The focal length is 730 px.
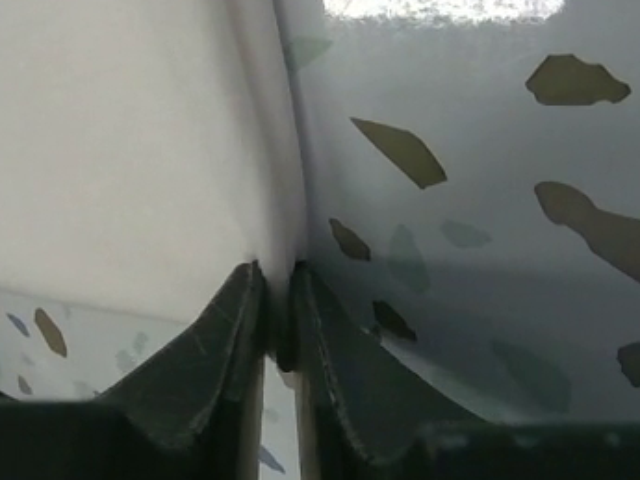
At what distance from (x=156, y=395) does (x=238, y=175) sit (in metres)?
0.06

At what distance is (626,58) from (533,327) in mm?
49

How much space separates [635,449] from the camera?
0.03m

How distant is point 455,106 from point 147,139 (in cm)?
6.2

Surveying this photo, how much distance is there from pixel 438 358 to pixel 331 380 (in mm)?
59

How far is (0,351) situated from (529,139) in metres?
0.24

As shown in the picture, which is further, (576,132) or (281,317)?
(281,317)

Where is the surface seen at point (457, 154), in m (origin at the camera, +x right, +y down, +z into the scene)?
(0.022, -0.014, 0.116)

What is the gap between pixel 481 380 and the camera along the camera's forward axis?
0.14 m

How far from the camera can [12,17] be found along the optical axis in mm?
147

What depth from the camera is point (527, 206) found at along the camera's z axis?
11.3cm

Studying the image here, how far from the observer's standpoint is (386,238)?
134 millimetres

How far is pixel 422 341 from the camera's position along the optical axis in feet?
0.47

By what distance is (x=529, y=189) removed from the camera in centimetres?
11.2

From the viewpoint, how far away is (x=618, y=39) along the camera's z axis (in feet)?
0.31

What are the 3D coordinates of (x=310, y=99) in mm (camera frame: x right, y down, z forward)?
(-2, -25, 127)

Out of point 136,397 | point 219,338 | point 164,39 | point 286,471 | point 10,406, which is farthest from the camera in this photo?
point 286,471

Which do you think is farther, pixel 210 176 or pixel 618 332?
pixel 210 176

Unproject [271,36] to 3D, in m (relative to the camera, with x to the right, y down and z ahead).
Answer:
(-0.008, -0.034, 0.119)

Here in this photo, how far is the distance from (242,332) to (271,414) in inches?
3.33

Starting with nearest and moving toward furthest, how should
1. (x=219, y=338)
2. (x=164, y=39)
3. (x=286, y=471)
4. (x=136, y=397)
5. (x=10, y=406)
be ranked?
(x=10, y=406) → (x=136, y=397) → (x=219, y=338) → (x=164, y=39) → (x=286, y=471)

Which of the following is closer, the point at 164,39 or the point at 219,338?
the point at 219,338

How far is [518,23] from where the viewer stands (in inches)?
3.92
